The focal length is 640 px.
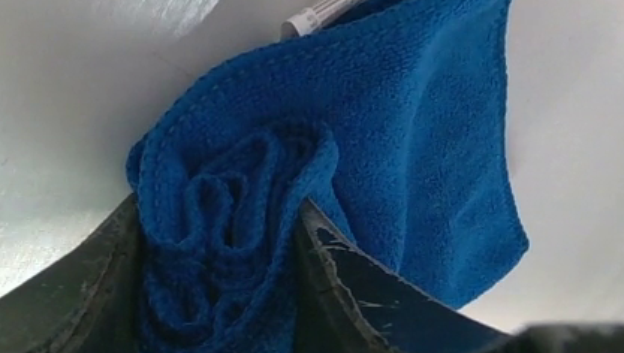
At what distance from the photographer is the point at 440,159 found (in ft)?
0.643

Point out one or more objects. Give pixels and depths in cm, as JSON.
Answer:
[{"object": "white tag", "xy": [331, 2], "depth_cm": 14.9}]

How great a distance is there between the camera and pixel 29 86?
11.5 centimetres

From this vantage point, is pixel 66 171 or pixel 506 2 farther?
pixel 506 2

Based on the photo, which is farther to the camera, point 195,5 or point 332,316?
point 195,5

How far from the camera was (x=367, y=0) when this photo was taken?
0.155 metres

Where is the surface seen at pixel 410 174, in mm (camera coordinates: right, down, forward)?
(27, -1, 189)

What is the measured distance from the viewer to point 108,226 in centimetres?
11.6

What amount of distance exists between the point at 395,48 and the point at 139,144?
0.061m

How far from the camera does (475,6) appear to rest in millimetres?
156

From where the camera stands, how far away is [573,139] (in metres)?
0.280

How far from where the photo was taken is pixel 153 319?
0.122 meters

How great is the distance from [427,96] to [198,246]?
0.259 feet

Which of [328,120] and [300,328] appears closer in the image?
[300,328]

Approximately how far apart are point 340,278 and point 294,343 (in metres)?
0.034

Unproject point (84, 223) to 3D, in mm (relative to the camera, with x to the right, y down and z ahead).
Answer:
(-53, 11, 145)

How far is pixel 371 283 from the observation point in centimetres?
9.4

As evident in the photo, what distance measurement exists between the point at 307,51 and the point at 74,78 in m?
0.049
